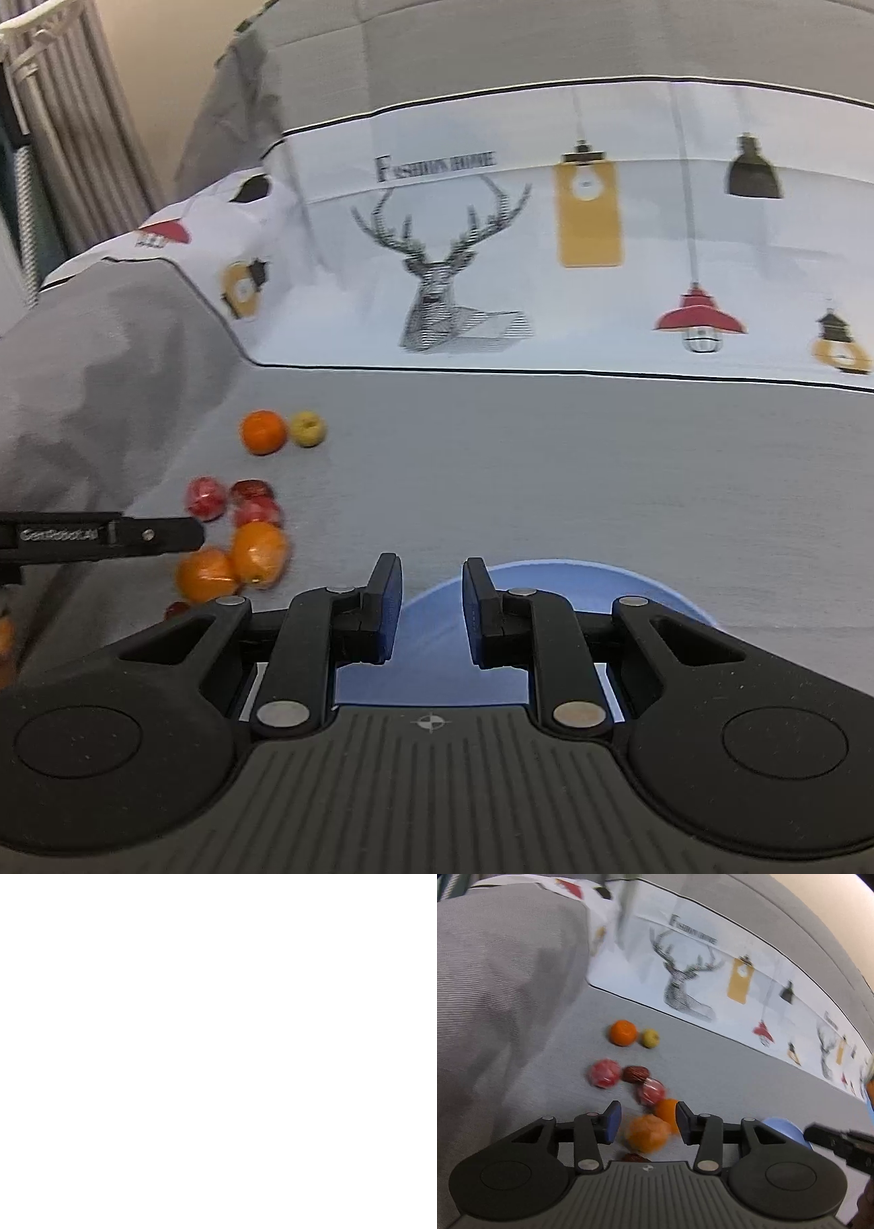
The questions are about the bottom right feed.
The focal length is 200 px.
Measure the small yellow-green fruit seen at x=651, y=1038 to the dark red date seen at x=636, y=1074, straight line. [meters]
0.07 m

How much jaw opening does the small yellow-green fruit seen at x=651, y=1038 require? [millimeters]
About 28 mm.

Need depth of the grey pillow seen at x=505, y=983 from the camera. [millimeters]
Roughly 109 mm from the viewpoint.

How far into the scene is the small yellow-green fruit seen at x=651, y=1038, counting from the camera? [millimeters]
284 mm from the camera.

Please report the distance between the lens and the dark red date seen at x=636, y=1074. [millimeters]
It's 236 mm away.

